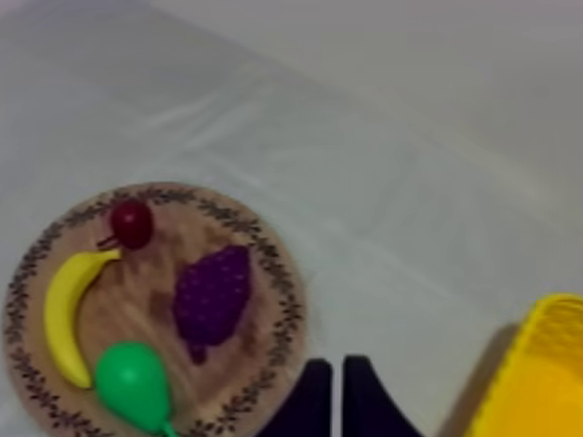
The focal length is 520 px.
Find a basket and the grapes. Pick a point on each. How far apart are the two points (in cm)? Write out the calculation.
Basket: pixel (570, 404), depth ≈ 49.7 cm
Grapes: pixel (213, 298), depth ≈ 43.8 cm
Offset across the image ≈ 36.6 cm
Depth offset = 49.7 - 43.8 = 5.9 cm
Distance = sqrt(offset across the image^2 + depth offset^2) = sqrt(36.6^2 + 5.9^2) = 37.1 cm
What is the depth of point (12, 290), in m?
0.44
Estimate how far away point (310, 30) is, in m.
0.65
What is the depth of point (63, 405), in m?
0.39
